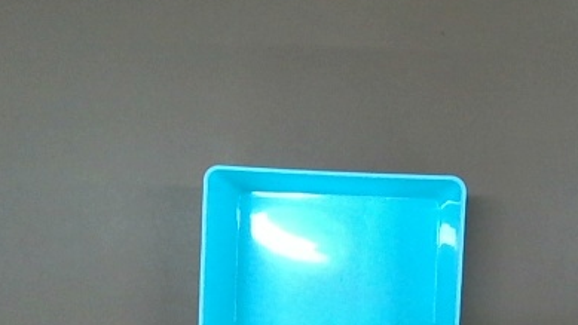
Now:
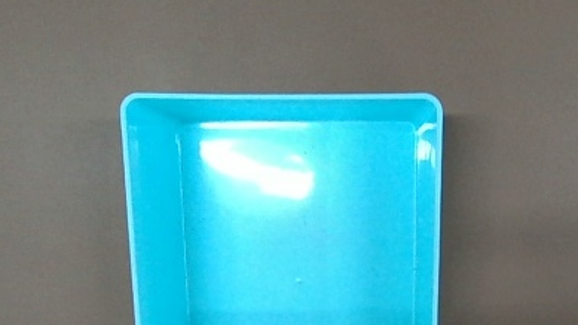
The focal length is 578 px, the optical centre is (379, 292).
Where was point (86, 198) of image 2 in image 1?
[155, 251]
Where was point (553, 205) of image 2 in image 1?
[555, 274]
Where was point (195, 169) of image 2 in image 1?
[251, 231]
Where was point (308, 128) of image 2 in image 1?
[349, 201]
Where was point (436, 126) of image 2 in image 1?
[459, 203]
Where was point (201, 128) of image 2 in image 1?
[260, 196]
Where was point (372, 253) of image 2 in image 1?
[398, 308]
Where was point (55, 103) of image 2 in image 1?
[138, 171]
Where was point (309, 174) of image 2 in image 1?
[347, 239]
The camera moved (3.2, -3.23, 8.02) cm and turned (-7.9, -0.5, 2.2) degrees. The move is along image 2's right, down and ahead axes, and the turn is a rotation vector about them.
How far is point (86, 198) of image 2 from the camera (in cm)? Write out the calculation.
Same point in image 1: (155, 251)
Lens distortion: small
Corrected for the turn = (155, 251) rotated by (7.9, 0.5, -2.2) degrees = (154, 179)
Parallax in x = 154 − 86 = 68 px
Pixels from centre = 154 − 379 = -225 px
Depth = (focal length × move right − pixels from centre × move ahead) ÷ parallax = (578 × 3.2 − (-225) × 8.02) ÷ 68 = (1849.6 − (-1804.5)) ÷ 68 = 3654.1 ÷ 68 = 53.7 cm
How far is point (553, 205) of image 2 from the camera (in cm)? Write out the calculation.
Same point in image 1: (555, 274)
Lens distortion: small
Corrected for the turn = (555, 274) rotated by (7.9, 0.5, -2.2) degrees = (561, 186)
Parallax in y = 186 − 205 = -19 px
Pixels from centre = 186 − 292 = -106 px
Depth = (focal length × move down − pixels from centre × move ahead) ÷ parallax = (578 × (-3.23) − (-106) × 8.02) ÷ (-19) = (-1866.94 − (-850.12)) ÷ (-19) = -1016.82 ÷ (-19) = 53.5 cm
